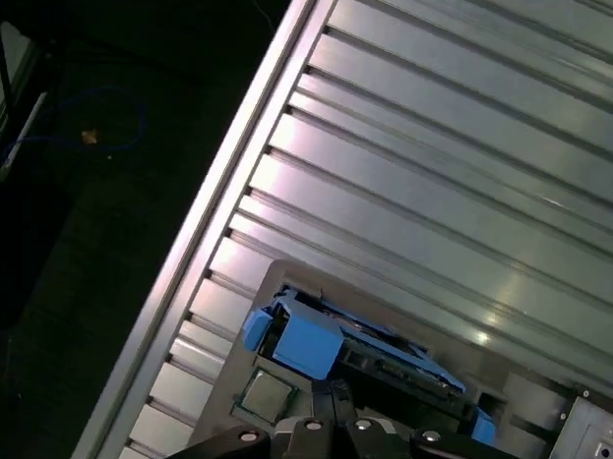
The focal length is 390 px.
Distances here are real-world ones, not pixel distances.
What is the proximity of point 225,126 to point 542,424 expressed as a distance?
1.06 meters

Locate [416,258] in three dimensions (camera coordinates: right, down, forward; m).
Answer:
(0.093, 0.024, 0.329)

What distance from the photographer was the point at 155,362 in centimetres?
32.9

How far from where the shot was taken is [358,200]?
1.094 ft

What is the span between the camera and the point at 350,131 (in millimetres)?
337

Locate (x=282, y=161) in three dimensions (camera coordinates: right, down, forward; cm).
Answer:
(-2.0, -5.9, 33.8)

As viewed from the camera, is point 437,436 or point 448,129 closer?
point 437,436

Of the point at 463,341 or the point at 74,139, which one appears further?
the point at 74,139

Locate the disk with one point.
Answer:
(385,353)

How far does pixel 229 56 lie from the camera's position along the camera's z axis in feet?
3.86

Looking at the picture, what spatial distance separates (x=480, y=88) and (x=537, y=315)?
199mm

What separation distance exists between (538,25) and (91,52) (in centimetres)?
122.2

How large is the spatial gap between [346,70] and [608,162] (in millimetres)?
238

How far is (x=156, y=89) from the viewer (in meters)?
1.18

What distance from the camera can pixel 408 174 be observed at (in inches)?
13.12

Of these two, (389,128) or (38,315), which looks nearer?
(389,128)

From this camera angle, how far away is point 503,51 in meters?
0.34

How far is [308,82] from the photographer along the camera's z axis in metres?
0.34
